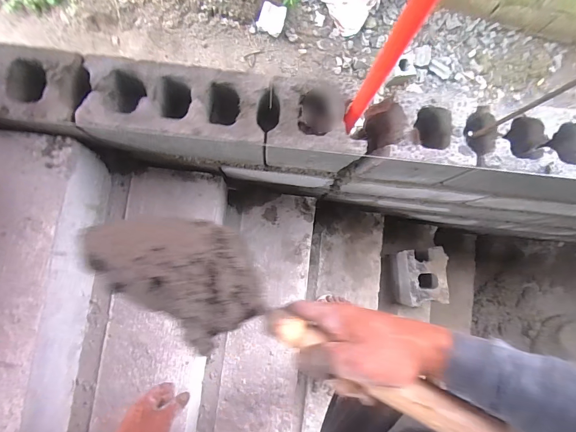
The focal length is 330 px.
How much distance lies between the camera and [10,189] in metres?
0.715

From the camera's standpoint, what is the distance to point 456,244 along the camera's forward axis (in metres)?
1.902

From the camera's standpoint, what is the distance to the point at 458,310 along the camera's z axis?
1.880 meters

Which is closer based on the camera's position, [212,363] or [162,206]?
[162,206]

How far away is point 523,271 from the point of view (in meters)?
1.969

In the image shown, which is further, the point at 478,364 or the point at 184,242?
the point at 184,242

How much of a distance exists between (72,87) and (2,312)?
0.508m

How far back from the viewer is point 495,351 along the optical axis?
0.298 m

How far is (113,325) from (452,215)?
4.346ft

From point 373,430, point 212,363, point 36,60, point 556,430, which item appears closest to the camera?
point 556,430

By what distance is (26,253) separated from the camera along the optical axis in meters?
0.716

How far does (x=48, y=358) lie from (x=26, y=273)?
196mm

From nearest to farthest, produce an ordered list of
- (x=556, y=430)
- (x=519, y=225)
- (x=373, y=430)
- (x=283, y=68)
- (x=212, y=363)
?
(x=556, y=430) < (x=373, y=430) < (x=212, y=363) < (x=519, y=225) < (x=283, y=68)

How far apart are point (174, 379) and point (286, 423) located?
1.441 ft

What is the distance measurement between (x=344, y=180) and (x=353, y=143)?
0.270 m

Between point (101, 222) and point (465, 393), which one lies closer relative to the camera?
point (465, 393)

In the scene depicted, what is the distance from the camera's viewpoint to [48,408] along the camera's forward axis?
0.750 meters

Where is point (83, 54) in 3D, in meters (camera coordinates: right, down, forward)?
(-0.447, -0.352, 0.708)

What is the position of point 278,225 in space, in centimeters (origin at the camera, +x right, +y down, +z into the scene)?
(-3.5, 3.2, 116.2)

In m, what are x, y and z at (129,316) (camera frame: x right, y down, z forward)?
(-0.436, 0.276, 0.896)

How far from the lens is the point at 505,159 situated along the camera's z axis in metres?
0.740

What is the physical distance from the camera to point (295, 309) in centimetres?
36.3

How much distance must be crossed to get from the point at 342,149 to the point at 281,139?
0.443 feet
